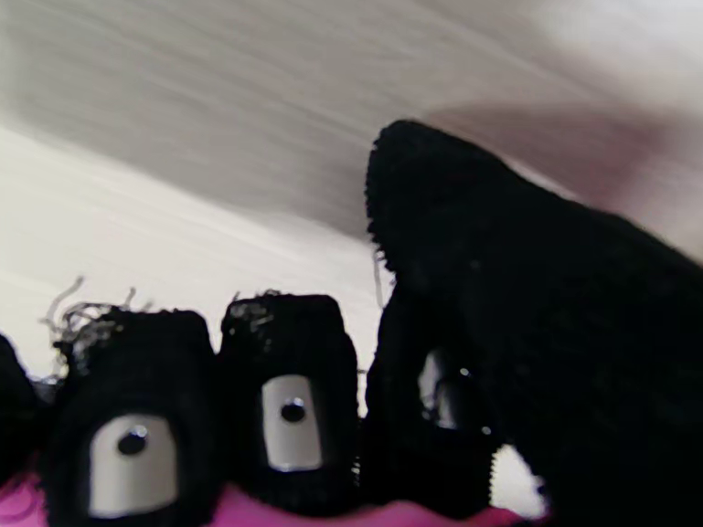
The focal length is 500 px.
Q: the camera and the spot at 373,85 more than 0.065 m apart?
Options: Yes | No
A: Yes
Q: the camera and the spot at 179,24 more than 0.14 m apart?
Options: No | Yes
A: No
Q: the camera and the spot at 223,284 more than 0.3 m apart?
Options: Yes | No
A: No
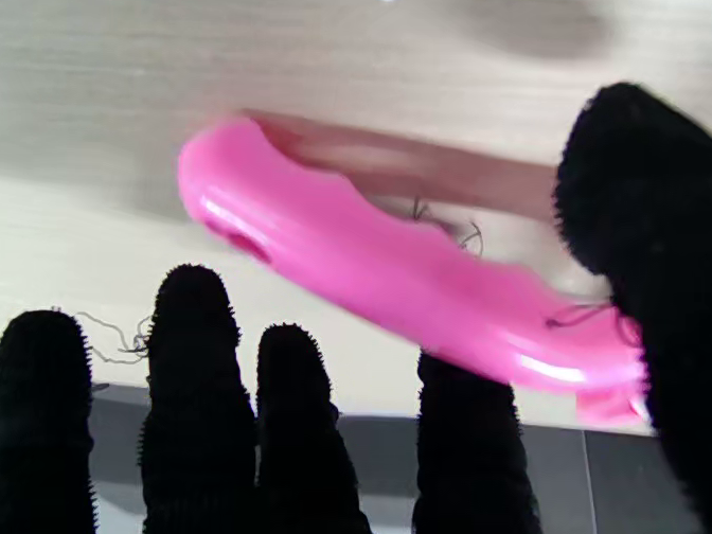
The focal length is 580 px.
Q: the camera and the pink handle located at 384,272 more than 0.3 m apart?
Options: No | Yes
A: No
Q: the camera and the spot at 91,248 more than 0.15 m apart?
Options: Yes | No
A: Yes
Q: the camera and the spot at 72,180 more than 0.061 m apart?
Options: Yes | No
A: Yes
